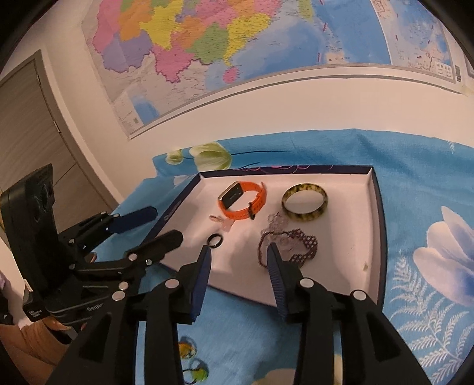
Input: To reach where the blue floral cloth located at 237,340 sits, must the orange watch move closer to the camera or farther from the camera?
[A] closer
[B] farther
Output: A
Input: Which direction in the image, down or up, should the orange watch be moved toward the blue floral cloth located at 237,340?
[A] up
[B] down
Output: B
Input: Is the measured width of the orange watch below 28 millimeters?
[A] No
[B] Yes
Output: A
